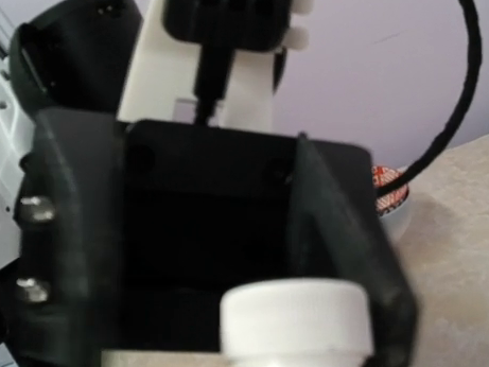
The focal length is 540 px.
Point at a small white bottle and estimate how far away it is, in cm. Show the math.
Position in the image: (296, 337)
Opposite edges: (224, 353), (371, 353)
Span in pixels = 371 - 224 = 147 px
Physical span ≈ 2.3 cm
Depth = focal length * physical span / span in pixels = 540 * 2.3 / 147 = 8.4 cm
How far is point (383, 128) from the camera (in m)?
0.795
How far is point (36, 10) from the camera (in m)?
0.605
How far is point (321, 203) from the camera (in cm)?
13.3
